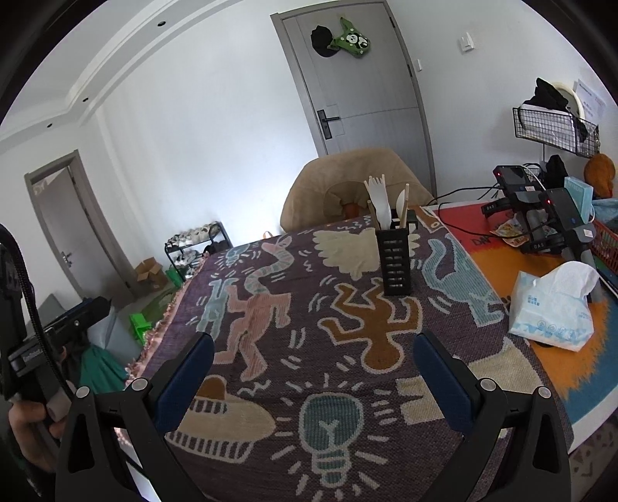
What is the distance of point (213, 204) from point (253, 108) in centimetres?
91.8

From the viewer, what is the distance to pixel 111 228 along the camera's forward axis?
2.007 m

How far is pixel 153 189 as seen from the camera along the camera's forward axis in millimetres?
1886

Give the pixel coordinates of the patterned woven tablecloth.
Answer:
[292, 347]

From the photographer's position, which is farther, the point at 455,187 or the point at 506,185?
the point at 455,187

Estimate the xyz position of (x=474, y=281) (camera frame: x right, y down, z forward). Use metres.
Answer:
(0.272, 0.027, 0.336)

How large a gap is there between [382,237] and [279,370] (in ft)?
0.798

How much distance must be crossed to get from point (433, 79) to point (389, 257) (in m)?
1.486

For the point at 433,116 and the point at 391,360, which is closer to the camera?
the point at 391,360

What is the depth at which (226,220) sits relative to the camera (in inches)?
80.93

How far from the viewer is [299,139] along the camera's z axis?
1.625 m

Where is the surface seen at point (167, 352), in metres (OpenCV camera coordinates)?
(-0.309, 0.184, 0.412)

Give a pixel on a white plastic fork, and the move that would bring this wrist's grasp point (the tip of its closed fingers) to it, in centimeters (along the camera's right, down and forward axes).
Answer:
(377, 205), offset (9.0, -12.2, 19.2)

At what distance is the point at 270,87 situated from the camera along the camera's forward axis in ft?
4.537

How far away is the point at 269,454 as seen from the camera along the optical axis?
215 millimetres

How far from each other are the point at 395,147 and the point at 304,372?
5.860ft

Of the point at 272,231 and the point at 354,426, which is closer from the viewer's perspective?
the point at 354,426

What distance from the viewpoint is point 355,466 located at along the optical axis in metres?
0.183

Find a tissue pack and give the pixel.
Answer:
[553,309]

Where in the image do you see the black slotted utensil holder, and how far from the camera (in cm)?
(395, 260), 34.2 cm

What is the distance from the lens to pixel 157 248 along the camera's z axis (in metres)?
2.303
